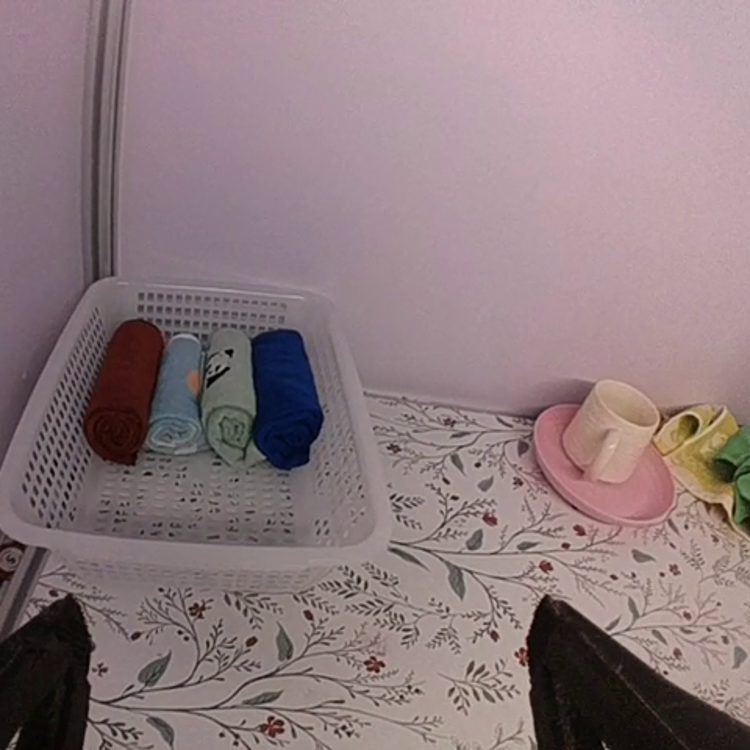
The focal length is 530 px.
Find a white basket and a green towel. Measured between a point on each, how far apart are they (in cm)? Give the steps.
White basket: pixel (182, 522), depth ≈ 43.1 cm
Green towel: pixel (227, 397), depth ≈ 47.1 cm
Gap in the image plane ≈ 11.0 cm
Depth gap = 47.1 - 43.1 = 4.0 cm
Total distance = √(gap in the image plane² + depth gap²) = √(11.0² + 4.0²) = 11.7 cm
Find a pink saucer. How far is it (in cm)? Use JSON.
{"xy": [641, 500], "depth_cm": 52.7}
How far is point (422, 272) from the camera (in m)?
0.56
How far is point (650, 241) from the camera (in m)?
0.52
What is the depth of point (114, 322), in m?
0.55
